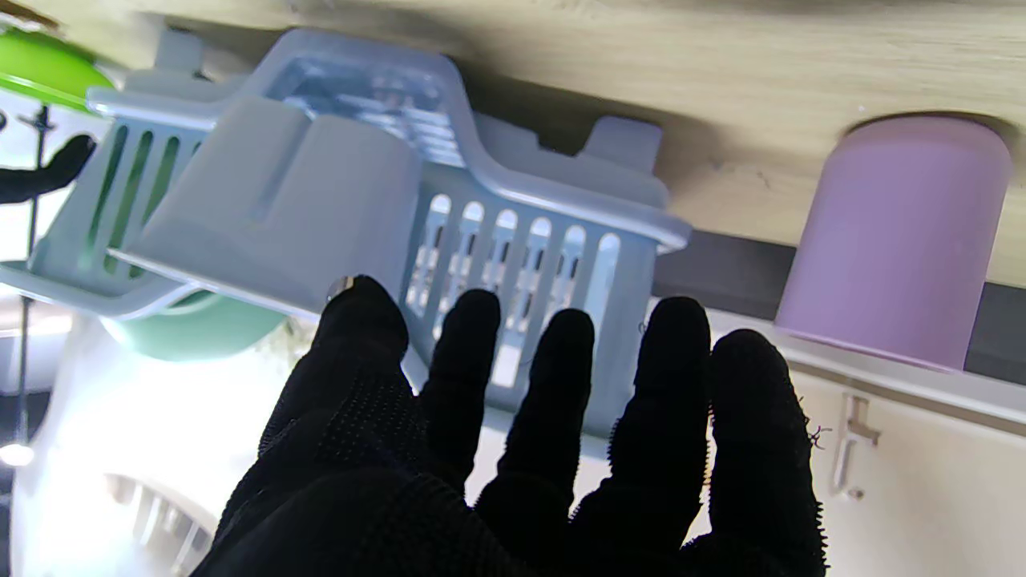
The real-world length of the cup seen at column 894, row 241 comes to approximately 11 cm.
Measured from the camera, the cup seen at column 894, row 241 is 18 cm away.
